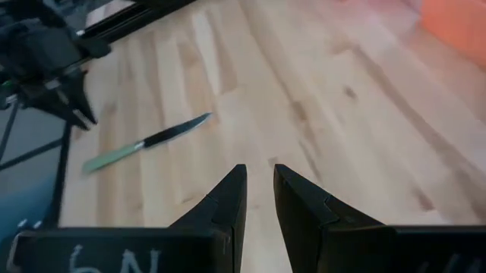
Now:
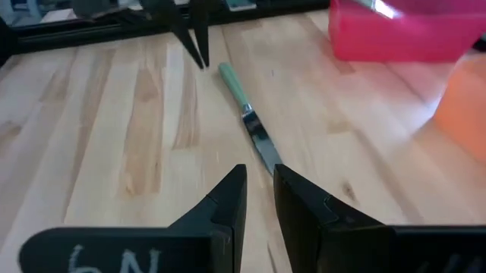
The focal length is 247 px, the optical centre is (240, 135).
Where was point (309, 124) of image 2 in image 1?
[317, 53]
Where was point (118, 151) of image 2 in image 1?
[184, 105]
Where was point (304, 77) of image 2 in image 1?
[309, 14]
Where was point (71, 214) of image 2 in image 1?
[170, 149]
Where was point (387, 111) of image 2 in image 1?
[382, 26]
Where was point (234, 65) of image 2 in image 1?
[250, 18]
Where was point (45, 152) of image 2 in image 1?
[138, 117]
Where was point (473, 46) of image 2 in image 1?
out of view
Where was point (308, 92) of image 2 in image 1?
[314, 26]
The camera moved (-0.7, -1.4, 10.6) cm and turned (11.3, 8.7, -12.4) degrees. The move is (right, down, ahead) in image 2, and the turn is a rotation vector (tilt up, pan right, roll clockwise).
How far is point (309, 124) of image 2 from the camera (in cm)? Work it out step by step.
In image 1: (317, 53)
Lens distortion: small
With the camera's turn undone = (317, 53) rotated by (-11.3, -8.7, 12.4) degrees = (285, 119)
Disparity in x = 285 − 309 = -24 px
Pixels from centre = 285 − 240 = 45 px
Depth = (focal length × move right − pixels from centre × move ahead) / disparity = (247 × (-0.7) − 45 × 10.6) / (-24) = (-172.9 − 477) / (-24) = -649.9 / (-24) = 27.1 cm
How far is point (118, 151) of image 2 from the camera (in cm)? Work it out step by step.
In image 1: (184, 105)
Lens distortion: small
With the camera's turn undone = (184, 105) rotated by (-11.3, -8.7, 12.4) degrees = (147, 137)
Disparity in x = 147 − 118 = 29 px
Pixels from centre = 147 − 240 = -93 px
Depth = (focal length × move right − pixels from centre × move ahead) / disparity = (247 × (-0.7) − (-93) × 10.6) / 29 = (-172.9 − (-985.8)) / 29 = 812.9 / 29 = 28.0 cm
